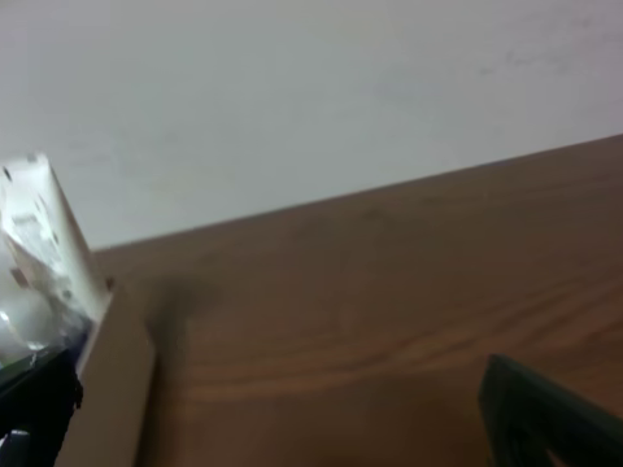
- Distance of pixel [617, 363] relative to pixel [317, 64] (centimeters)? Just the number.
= 43.8
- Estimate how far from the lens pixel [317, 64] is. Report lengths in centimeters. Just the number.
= 54.4
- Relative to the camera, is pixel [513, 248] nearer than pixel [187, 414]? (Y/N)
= N
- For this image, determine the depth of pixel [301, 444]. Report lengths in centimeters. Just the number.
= 28.5
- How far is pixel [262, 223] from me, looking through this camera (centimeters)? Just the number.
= 60.3
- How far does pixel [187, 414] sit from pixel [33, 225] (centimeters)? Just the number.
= 18.6
